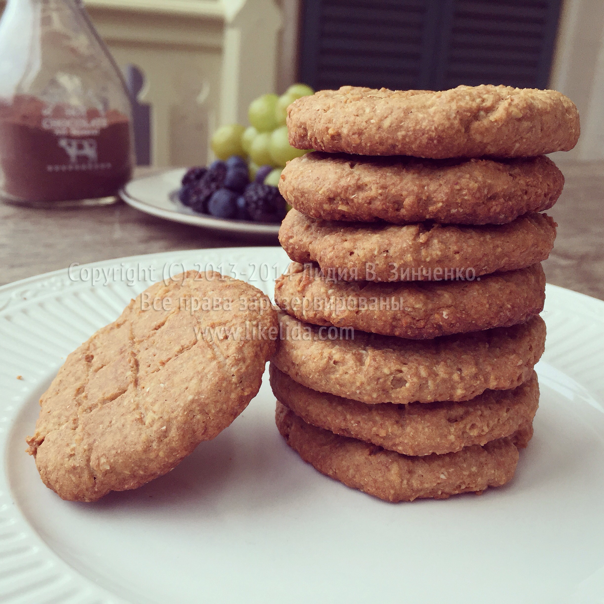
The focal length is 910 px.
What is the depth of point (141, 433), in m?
0.248
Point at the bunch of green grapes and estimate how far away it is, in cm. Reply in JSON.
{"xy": [262, 135], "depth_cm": 43.2}
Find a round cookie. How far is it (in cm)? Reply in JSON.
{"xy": [434, 123], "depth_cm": 23.9}
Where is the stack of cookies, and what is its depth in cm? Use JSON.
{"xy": [415, 282], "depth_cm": 25.2}
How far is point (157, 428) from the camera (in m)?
0.248
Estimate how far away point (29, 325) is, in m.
0.304
